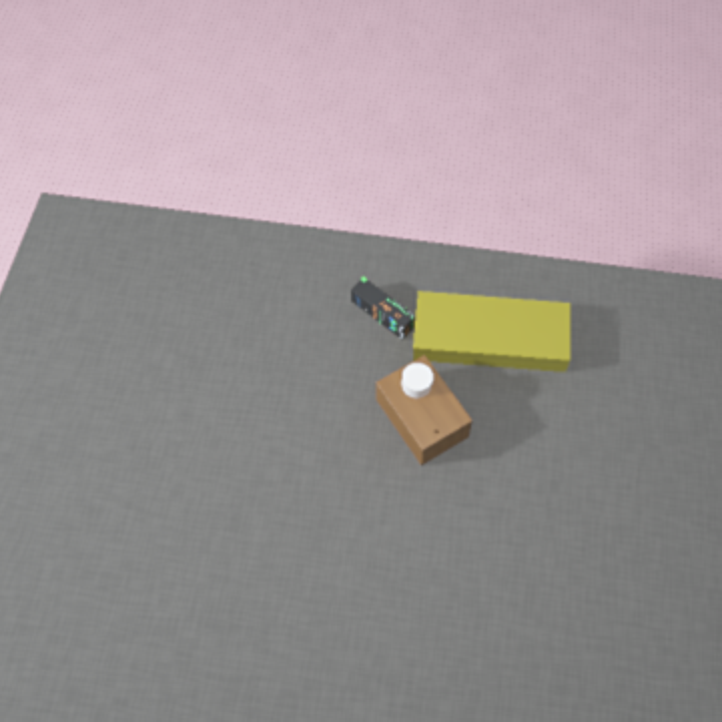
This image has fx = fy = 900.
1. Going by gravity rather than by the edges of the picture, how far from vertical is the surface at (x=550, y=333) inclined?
90 degrees.
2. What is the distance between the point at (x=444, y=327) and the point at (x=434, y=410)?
9 cm.
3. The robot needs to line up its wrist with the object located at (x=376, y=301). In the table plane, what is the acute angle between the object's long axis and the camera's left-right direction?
42 degrees.
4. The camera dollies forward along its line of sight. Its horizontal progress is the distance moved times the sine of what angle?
28 degrees.
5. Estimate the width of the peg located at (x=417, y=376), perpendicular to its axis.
3 cm.
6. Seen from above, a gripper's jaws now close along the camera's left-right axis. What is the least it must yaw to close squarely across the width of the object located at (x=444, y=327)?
81 degrees.
